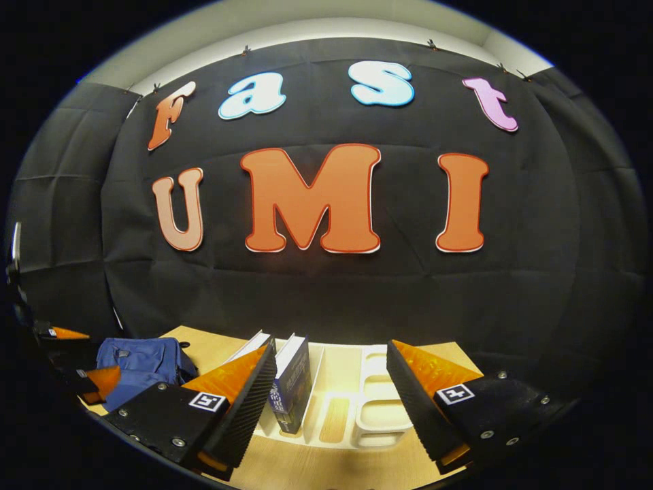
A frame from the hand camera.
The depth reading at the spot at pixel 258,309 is 0.66 m.
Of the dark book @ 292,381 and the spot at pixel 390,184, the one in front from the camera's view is the dark book @ 292,381.
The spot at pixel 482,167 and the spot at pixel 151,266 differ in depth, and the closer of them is the spot at pixel 482,167.
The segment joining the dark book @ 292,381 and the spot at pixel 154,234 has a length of 0.82 m.
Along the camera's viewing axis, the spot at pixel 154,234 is 0.69 m out.
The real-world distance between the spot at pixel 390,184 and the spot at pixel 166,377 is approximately 0.79 m.
